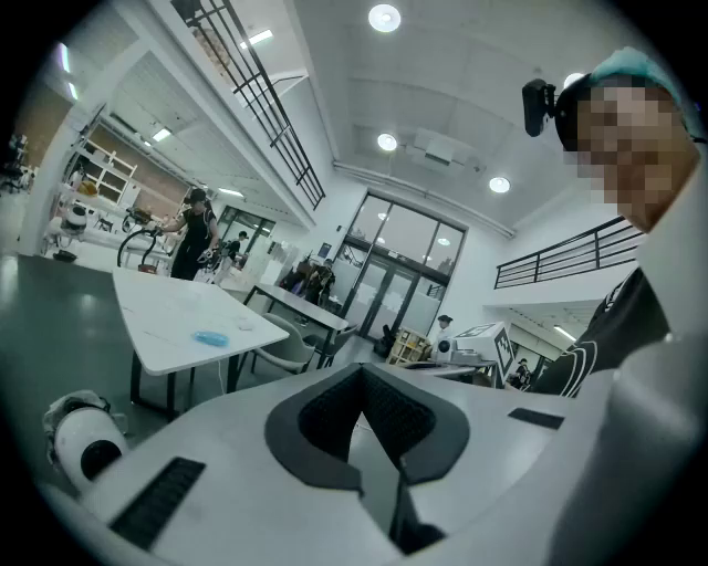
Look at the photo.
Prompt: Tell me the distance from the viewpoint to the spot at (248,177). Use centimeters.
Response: About 327 centimeters

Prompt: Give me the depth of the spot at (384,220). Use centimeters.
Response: About 519 centimeters

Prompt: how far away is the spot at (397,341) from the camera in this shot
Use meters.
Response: About 3.35 meters

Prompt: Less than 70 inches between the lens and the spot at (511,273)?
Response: No

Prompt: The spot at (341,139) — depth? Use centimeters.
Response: About 419 centimeters

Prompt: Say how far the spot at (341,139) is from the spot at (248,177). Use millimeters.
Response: About 2954 millimeters

